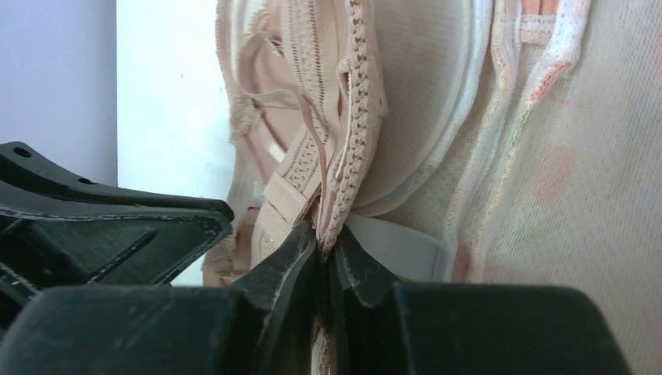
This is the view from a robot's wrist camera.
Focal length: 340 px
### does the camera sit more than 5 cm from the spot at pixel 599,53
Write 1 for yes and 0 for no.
1

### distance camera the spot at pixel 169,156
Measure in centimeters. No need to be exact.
37 cm

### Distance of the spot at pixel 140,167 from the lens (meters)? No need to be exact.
0.44 m

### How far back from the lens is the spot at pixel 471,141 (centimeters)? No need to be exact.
14 cm

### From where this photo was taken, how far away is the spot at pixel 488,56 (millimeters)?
128 mm

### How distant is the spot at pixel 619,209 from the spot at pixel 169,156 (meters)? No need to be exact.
0.38 m

